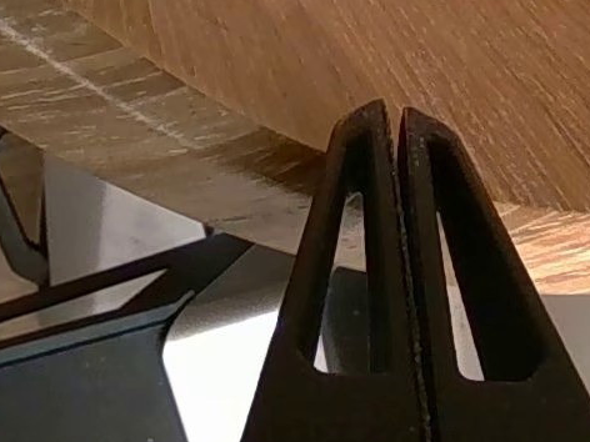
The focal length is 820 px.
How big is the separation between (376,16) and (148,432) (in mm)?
165

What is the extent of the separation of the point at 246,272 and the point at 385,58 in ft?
0.39

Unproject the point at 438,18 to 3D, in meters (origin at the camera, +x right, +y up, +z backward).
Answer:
(0.036, 0.052, -0.201)

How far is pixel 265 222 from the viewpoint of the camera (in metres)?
0.16

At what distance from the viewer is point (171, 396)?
0.28m

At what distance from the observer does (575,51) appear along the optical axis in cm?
20.1

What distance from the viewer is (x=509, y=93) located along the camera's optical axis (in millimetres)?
188

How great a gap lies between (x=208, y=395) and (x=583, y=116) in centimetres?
15.7

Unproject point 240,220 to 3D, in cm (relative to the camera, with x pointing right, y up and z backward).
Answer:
(-1.1, 0.1, -16.0)

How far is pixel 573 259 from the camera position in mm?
169

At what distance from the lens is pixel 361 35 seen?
0.18m

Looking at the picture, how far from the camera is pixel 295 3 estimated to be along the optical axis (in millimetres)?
178

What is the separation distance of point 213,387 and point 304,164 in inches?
5.78

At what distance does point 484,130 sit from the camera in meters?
0.18

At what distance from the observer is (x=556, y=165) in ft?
0.57

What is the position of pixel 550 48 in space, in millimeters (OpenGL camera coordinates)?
(65, 44, -201)
